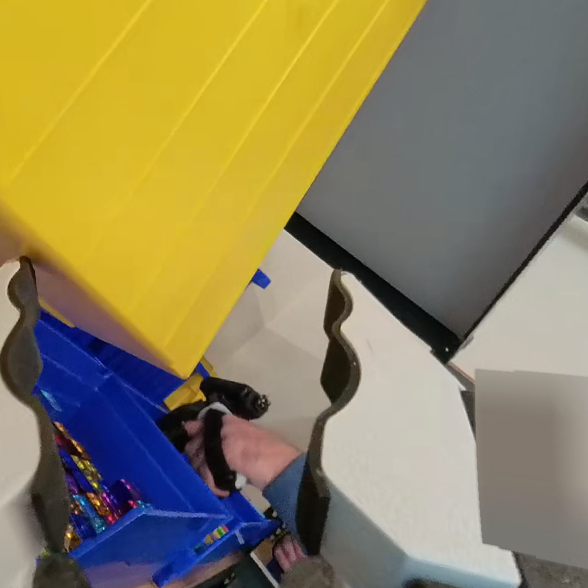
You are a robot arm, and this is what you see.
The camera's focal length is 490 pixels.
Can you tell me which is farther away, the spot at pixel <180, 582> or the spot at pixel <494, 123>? The spot at pixel <494, 123> is further away.
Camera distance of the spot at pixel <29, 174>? Looks like 104 millimeters.
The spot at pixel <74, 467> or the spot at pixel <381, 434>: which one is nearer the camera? I'd say the spot at pixel <381, 434>.
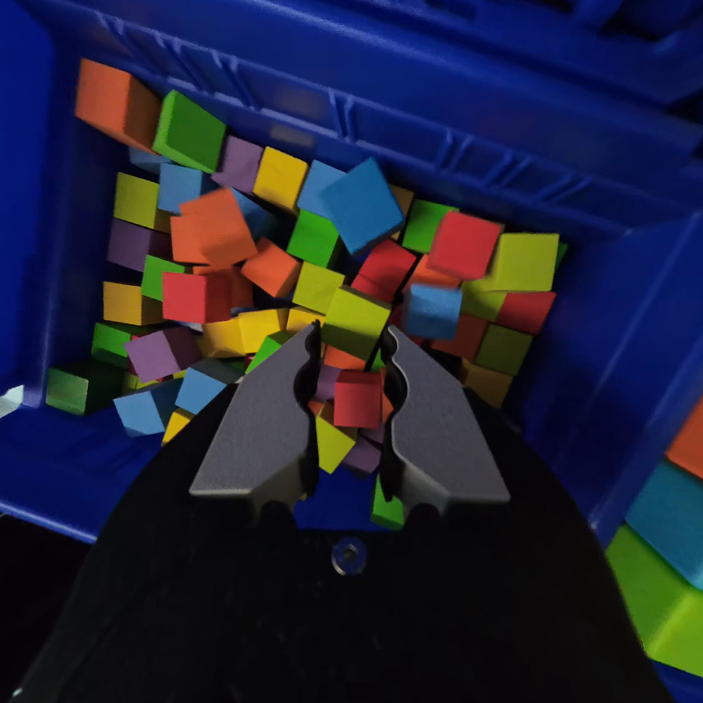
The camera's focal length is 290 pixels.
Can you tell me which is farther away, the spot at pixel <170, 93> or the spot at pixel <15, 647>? The spot at pixel <15, 647> is further away.
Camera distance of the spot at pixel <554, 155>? Looks like 103 millimeters.
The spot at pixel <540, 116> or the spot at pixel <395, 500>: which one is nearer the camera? I'd say the spot at pixel <540, 116>.
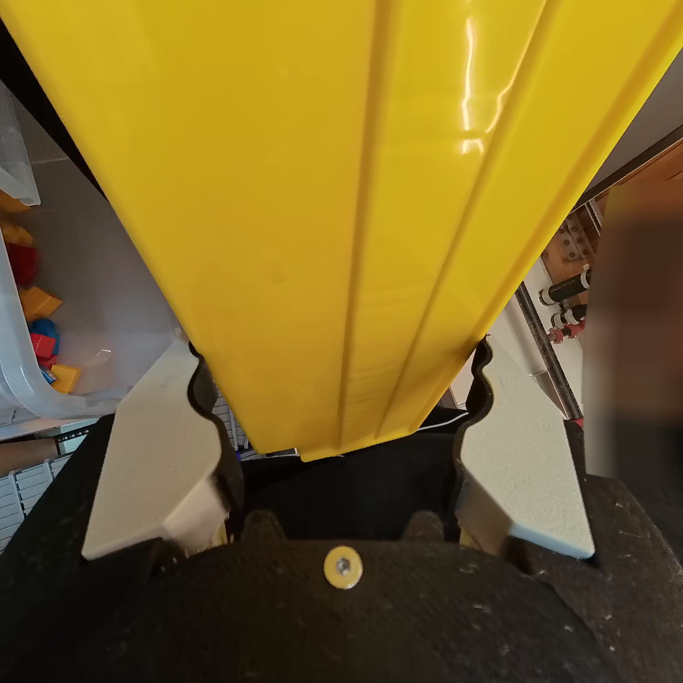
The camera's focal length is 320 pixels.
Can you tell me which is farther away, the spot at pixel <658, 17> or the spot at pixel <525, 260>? The spot at pixel <525, 260> is further away.
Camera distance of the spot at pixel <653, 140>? Looks like 448 millimeters.
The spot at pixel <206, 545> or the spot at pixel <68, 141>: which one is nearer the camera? I'd say the spot at pixel <206, 545>.
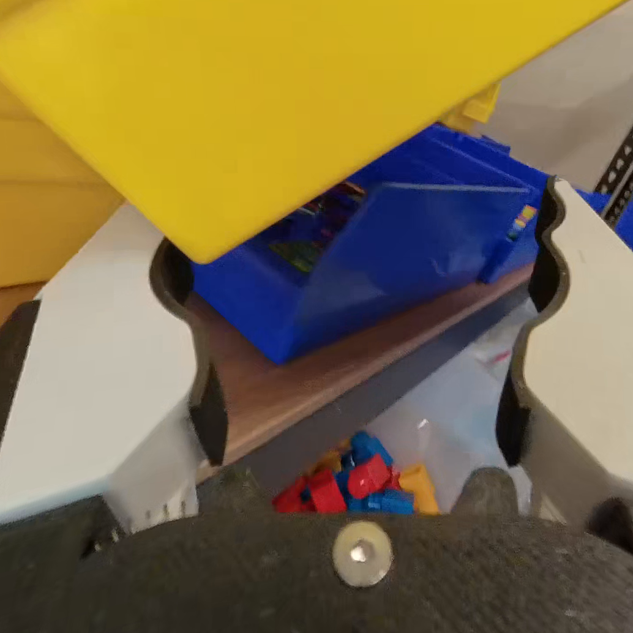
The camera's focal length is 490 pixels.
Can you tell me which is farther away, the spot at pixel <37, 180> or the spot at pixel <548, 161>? The spot at pixel <548, 161> is further away.
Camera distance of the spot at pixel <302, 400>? Looks like 233 millimeters.
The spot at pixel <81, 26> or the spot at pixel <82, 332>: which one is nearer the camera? I'd say the spot at pixel <81, 26>.
